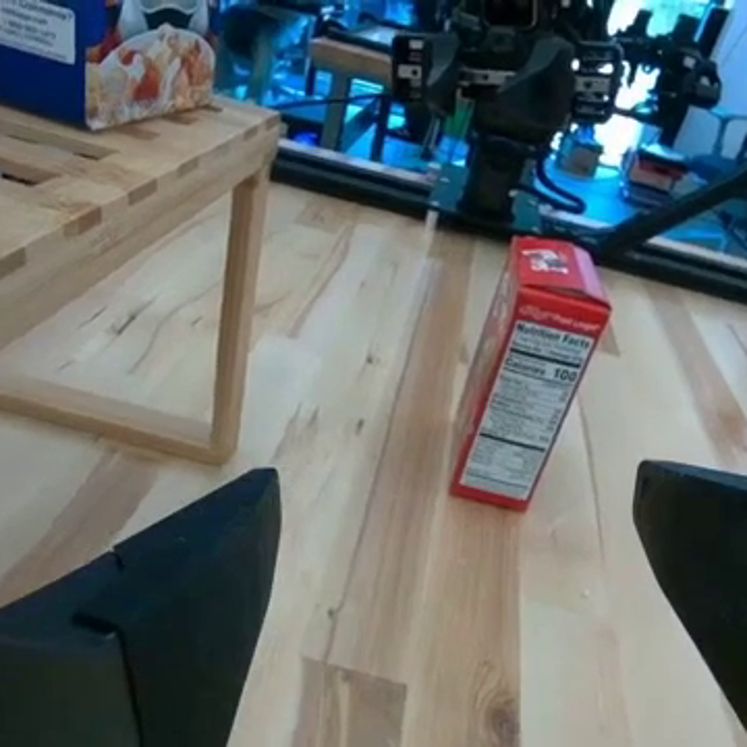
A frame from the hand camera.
Up or down, and how much, to bring the fingers in line with the blue cereal box located at (100, 63) in the wrist camera picture? Answer: up: 2.9 in
Is the red box located at (546, 320) at a distance of less than 20 in from the tips of the gripper fingers? Answer: yep
Q: lateral offset of the blue cereal box located at (100, 63) from the end effector's fingertips. Answer: left: 3.6 in
Depth reading at the blue cereal box located at (100, 63)? Answer: 7.2 in
